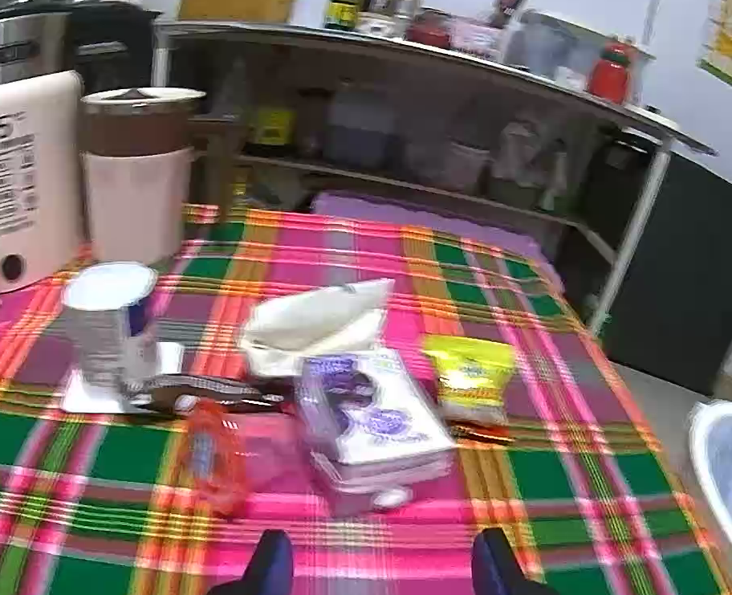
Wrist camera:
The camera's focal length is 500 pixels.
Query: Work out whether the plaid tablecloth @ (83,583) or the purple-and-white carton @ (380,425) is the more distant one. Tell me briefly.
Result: The purple-and-white carton, it's more distant.
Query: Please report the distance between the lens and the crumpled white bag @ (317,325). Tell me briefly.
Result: I'd say 10 inches.
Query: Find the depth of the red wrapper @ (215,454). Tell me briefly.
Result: Somewhere near 7 inches.
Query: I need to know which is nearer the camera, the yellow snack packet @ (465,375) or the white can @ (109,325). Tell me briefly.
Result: The white can is closest.
